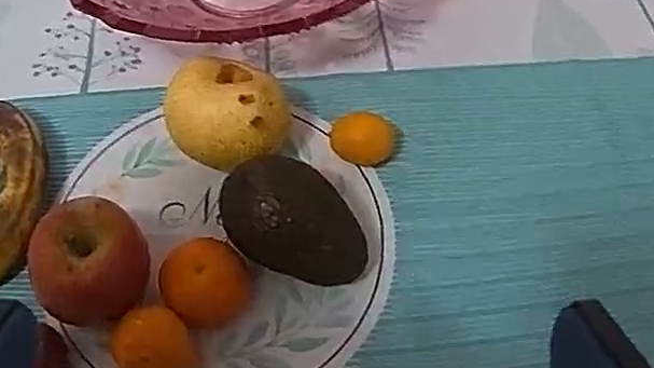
<question>The white plate at column 348, row 336 stays put; if you carried the yellow pear there, would you move it right or left across the image?
(A) right (B) left</question>
<answer>A</answer>
<question>Up or down in the image: which way must the yellow pear move to reach the white plate at column 348, row 336?
(A) up (B) down</question>
<answer>B</answer>
<question>To get to the brown banana, must the yellow pear move right or left in the picture?
(A) left (B) right</question>
<answer>A</answer>
